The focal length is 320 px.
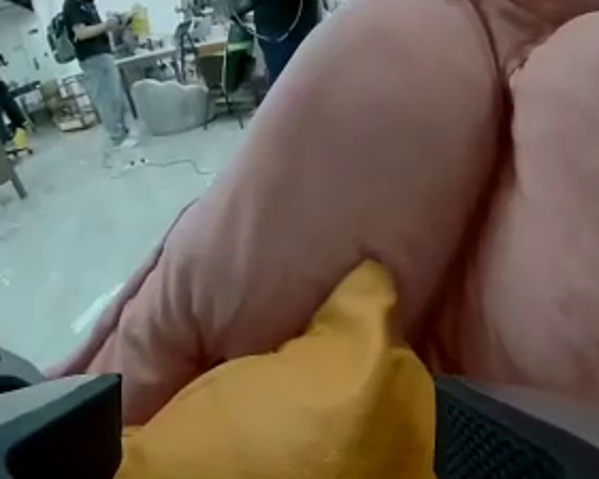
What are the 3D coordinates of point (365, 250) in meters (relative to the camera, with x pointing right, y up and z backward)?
(0.035, -0.006, -0.169)

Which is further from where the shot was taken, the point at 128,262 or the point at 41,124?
the point at 41,124

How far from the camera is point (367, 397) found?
0.371ft

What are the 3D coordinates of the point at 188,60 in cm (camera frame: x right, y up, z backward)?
(-131.3, 213.8, -338.8)

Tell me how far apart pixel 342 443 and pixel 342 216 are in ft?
0.35

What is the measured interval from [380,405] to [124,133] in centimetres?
317.1

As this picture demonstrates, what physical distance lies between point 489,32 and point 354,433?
208 mm

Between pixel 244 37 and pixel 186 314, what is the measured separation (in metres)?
1.58

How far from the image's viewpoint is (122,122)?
8.460 feet

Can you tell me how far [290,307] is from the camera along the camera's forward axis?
7.03 inches

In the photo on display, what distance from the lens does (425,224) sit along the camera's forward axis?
0.537 feet

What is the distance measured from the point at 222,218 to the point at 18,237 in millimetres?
2272

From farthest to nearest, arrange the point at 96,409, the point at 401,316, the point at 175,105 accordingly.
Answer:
the point at 175,105 → the point at 401,316 → the point at 96,409

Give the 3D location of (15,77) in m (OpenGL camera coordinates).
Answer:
(-4.252, 2.401, -3.489)

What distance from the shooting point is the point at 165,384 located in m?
0.20

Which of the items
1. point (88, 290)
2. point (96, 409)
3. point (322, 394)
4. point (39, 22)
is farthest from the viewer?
point (39, 22)

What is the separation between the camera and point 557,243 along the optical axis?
11.6cm

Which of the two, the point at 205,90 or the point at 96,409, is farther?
the point at 205,90

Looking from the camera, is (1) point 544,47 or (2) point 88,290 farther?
(2) point 88,290

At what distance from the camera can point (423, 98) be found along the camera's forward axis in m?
0.15

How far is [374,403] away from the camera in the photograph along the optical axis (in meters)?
0.11

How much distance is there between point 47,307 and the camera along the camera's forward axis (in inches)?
46.77

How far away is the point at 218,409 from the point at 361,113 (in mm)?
160
